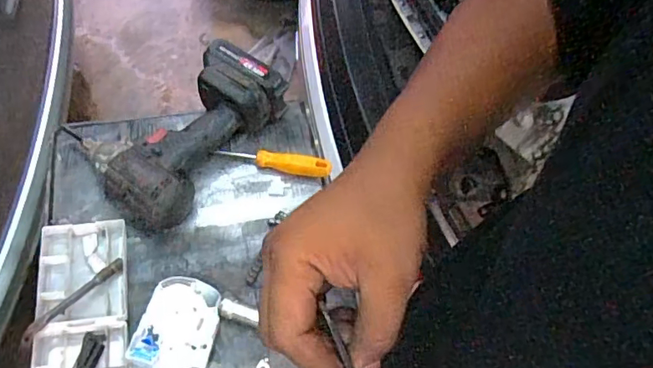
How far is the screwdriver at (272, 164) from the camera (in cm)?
61.8
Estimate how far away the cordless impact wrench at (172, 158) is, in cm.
59.7
